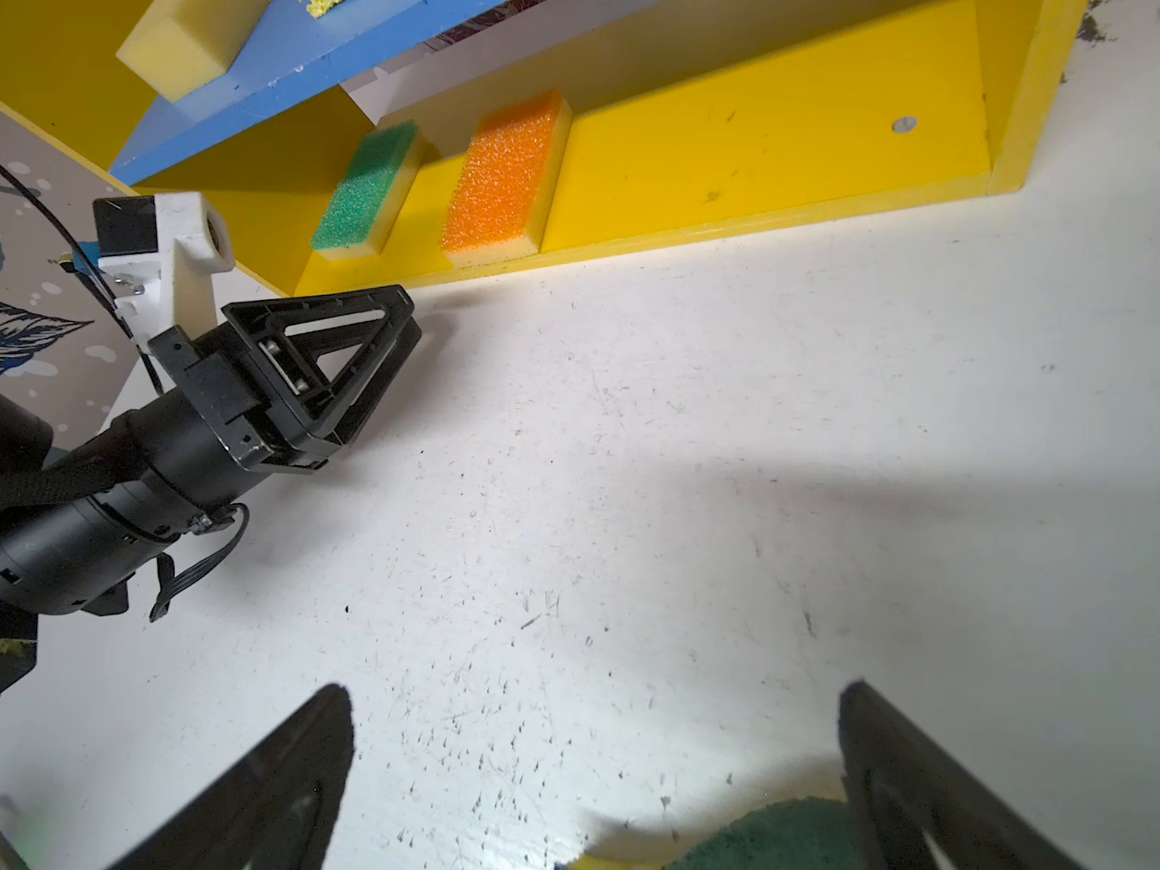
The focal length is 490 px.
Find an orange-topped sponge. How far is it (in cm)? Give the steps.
Position in the image: (499, 209)
Opposite edges: (484, 264), (527, 101)
Apparent size = √((527 - 484)² + (264 - 101)²) = 169 px
Physical size ≈ 11.6 cm
Depth = focal length × physical size / apparent size = 490 × 11.6 / 169 = 33.6 cm
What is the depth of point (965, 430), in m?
0.18
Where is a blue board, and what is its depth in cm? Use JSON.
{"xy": [301, 56], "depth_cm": 22.4}
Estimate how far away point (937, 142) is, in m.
0.21
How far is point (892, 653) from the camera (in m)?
0.17
